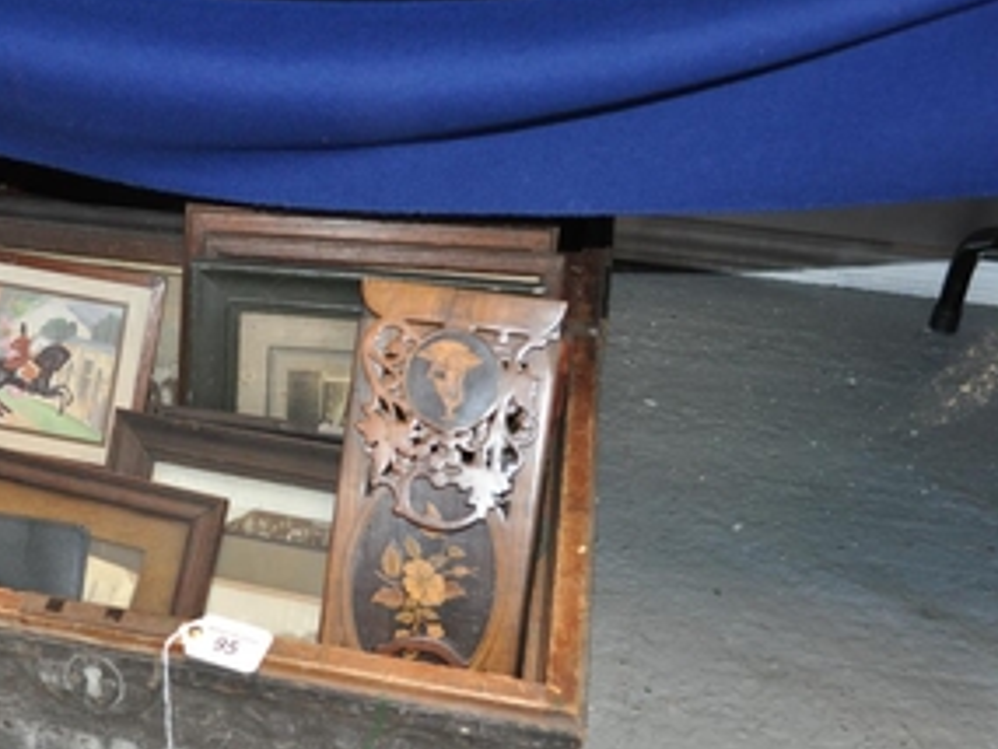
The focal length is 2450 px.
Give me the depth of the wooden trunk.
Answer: I'd say 5.8 feet.
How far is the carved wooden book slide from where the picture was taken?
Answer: Its depth is about 6.0 feet.
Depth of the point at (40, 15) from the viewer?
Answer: The point at (40, 15) sits about 5.7 feet away.
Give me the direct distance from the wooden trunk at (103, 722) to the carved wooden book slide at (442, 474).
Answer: I get 1.0 feet.
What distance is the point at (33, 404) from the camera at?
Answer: Close to 6.6 feet.
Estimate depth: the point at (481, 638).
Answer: 6.0 feet from the camera.
